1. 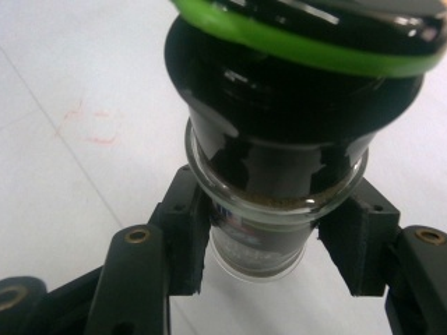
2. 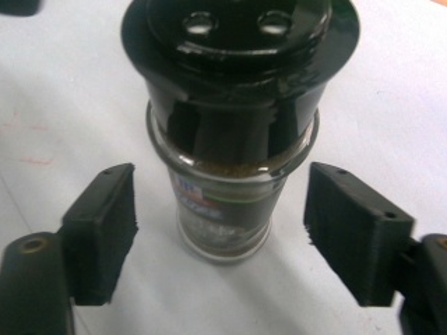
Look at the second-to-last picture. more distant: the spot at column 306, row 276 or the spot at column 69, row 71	the spot at column 69, row 71
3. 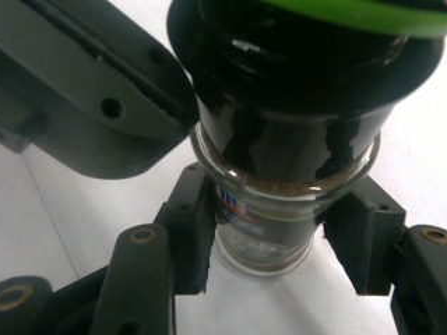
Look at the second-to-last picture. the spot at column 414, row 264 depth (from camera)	6.5 cm
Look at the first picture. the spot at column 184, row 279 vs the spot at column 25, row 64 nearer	the spot at column 184, row 279
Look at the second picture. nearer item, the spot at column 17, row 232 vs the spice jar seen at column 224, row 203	the spice jar seen at column 224, row 203
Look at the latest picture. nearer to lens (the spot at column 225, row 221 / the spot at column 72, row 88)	the spot at column 72, row 88
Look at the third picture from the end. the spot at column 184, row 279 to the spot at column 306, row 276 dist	9.4 cm
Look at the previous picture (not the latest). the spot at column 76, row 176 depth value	15.2 cm
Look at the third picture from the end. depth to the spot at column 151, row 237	6.6 cm
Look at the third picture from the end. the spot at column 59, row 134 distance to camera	21.0 cm
